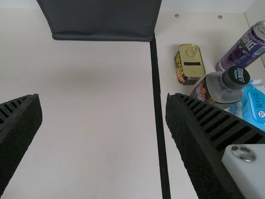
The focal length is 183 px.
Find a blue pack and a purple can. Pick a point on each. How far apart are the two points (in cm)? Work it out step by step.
Blue pack: pixel (253, 108), depth ~ 37.3 cm
Purple can: pixel (244, 47), depth ~ 40.7 cm
Difference across the image ~ 13.2 cm
Depth difference = 40.7 - 37.3 = 3.4 cm
Straight-line distance = sqrt(difference across the image**2 + depth difference**2) = sqrt(13.2**2 + 3.4**2) = 13.6 cm
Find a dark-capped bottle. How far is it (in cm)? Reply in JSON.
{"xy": [224, 87], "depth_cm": 33.9}
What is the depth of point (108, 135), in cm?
42.8
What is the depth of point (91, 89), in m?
0.476
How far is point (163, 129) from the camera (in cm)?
43.6
